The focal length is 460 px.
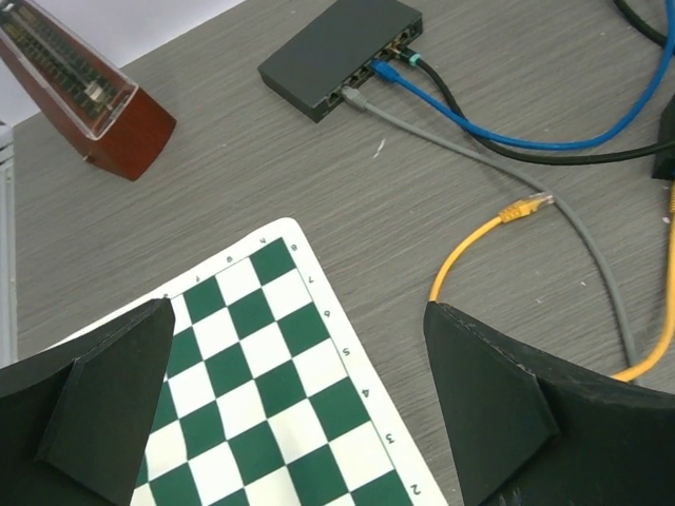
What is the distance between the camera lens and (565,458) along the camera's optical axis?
0.072 metres

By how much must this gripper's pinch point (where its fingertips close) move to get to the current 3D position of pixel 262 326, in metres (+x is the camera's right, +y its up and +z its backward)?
(-0.053, -0.046, -0.250)

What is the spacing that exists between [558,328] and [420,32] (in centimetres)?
34.1

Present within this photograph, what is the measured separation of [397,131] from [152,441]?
36.3cm

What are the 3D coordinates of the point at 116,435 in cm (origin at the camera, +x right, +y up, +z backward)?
(-5.1, -4.2, -10.1)

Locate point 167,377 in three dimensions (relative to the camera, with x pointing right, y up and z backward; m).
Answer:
(-0.153, -0.112, -0.397)

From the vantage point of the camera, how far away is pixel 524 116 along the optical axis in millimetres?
430

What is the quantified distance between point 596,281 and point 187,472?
352 millimetres

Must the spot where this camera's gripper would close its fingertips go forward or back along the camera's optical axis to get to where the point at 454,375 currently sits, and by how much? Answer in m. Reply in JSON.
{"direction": "back", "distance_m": 0.027}

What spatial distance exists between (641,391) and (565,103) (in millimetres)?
412

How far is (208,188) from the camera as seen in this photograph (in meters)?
0.483

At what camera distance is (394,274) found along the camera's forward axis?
393 mm

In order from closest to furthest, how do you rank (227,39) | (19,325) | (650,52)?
1. (650,52)
2. (19,325)
3. (227,39)

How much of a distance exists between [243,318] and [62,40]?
1.034ft

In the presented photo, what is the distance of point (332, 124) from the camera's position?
479 millimetres

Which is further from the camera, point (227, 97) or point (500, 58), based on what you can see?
point (227, 97)

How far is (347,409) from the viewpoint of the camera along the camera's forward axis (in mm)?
353

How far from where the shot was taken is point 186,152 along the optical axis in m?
0.513

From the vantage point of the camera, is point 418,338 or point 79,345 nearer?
point 79,345

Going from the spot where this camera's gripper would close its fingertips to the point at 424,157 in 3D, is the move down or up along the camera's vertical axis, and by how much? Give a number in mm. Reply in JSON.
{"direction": "up", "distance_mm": 109}

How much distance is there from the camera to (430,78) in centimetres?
47.4

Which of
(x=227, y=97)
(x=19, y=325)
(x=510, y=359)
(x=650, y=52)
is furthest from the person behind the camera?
(x=227, y=97)

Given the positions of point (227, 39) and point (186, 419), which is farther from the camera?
point (227, 39)

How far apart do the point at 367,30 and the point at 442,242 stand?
25.6 cm

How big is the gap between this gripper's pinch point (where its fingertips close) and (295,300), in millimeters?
255

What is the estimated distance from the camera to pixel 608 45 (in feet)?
1.448

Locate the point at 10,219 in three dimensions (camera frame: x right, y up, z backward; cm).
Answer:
(-41.3, 4.2, -54.3)
